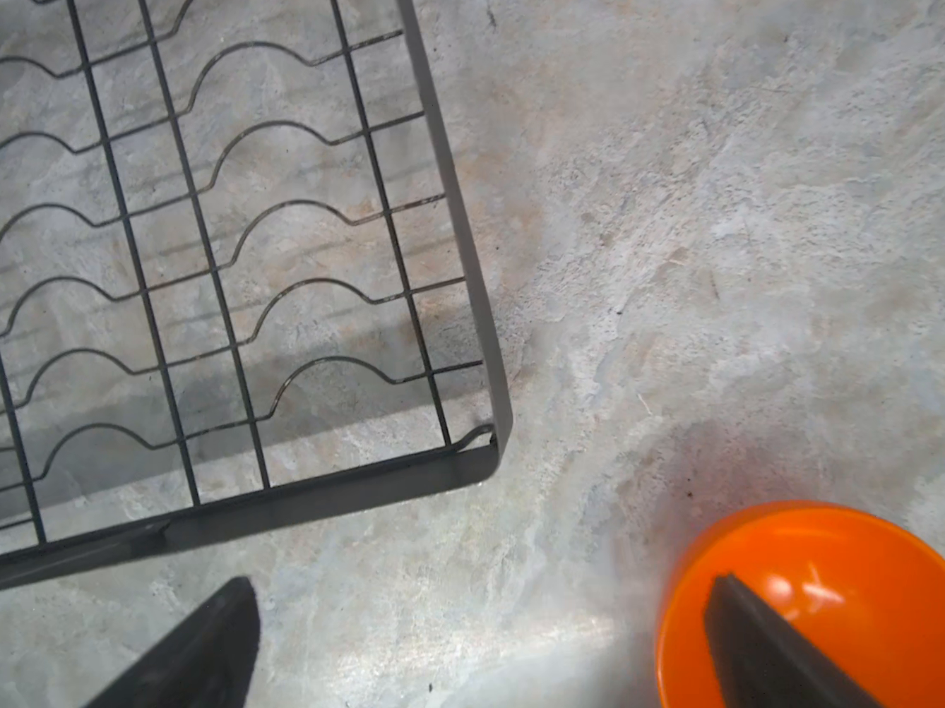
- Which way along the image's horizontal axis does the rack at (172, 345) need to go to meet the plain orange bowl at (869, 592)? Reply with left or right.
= right
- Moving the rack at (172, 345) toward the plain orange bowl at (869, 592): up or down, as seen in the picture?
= down
